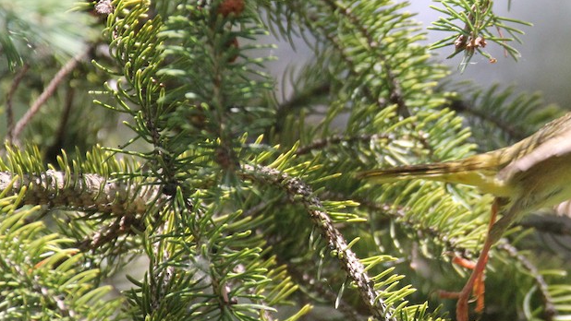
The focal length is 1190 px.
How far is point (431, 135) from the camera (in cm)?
36.0
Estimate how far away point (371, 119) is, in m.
0.348
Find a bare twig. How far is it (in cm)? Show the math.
Location: (50, 91)
Edges: (6, 140), (91, 44)
Size in pixels = sqrt((91 - 6)^2 + (140 - 44)^2) = 128 px
True size: about 3.8 cm
Depth = focal length * true size / size in pixels = 1190 * 3.8 / 128 = 35.3 cm
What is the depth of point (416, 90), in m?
0.364
